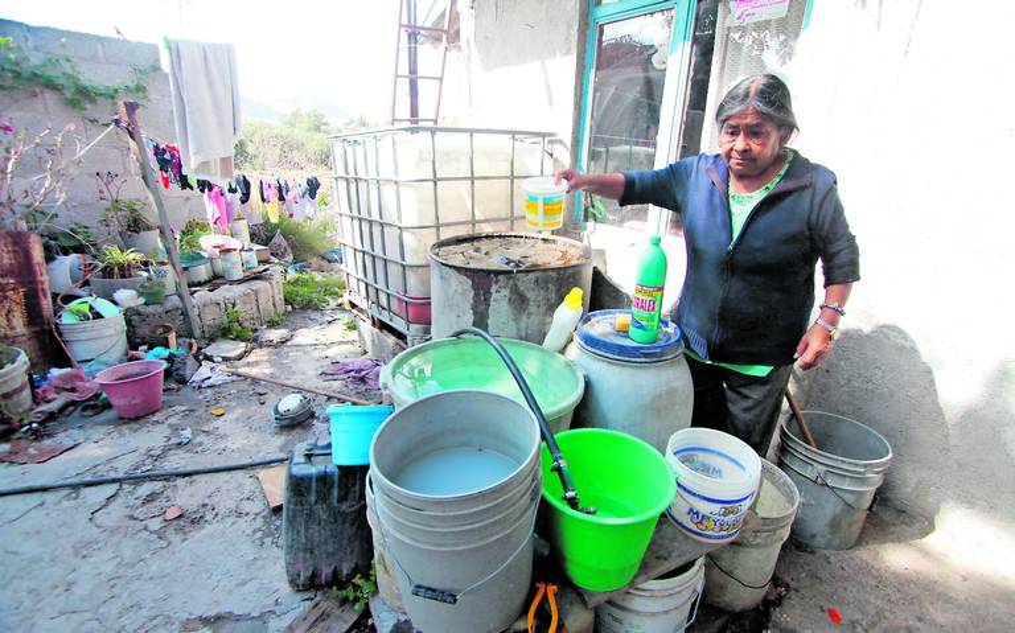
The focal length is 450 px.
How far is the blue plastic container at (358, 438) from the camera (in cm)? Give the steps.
Edge pixels: (326, 410), (393, 410)
Actual size ≈ 29.2 cm
Apparent size = 393 - 326 = 67 px
Distance = focal length * actual size / apparent size = 450 * 29.2 / 67 = 196.1 cm
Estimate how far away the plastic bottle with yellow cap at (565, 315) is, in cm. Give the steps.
Edge pixels: (580, 287), (549, 350)
Actual size ≈ 36.8 cm
Apparent size = sqrt((580 - 549)^2 + (350 - 287)^2) = 70 px
Distance = focal length * actual size / apparent size = 450 * 36.8 / 70 = 236.6 cm
